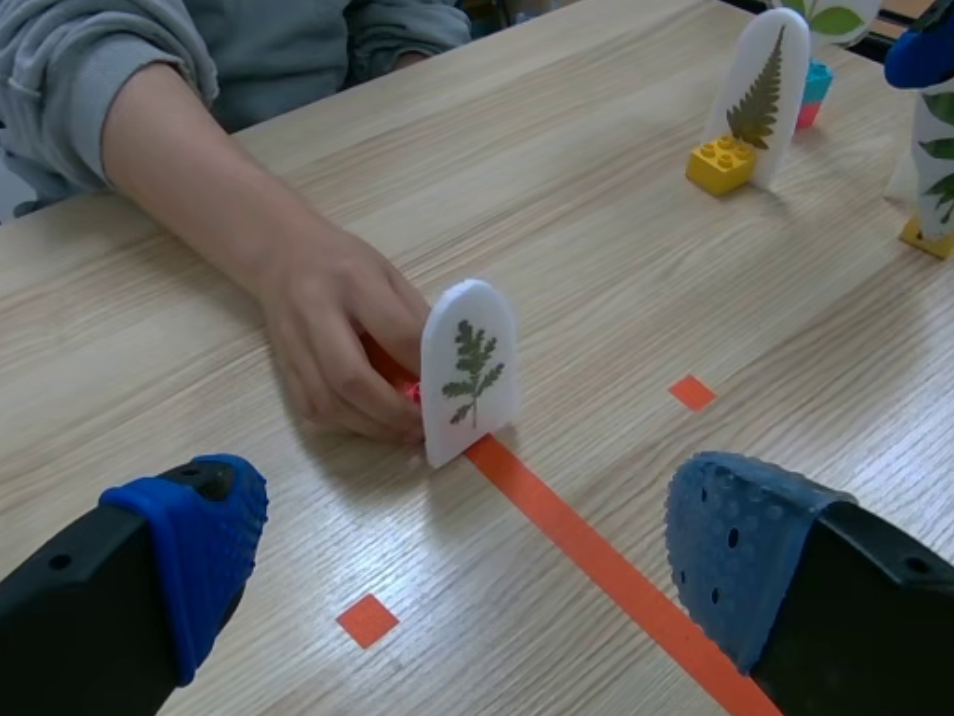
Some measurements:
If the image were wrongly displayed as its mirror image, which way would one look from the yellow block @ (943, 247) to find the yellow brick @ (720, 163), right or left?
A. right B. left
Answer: A.
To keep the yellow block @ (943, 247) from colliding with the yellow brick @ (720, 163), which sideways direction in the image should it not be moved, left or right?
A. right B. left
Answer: B.
